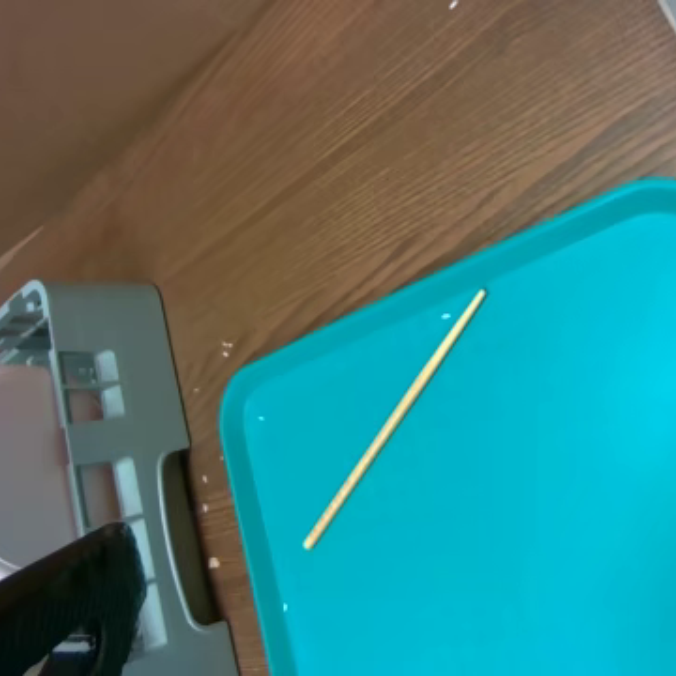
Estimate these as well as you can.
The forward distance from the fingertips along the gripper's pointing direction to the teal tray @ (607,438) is 0.214 m.
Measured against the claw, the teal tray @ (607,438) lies right.
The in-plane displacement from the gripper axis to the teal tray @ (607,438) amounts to 0.098 m to the right and 0.122 m down.
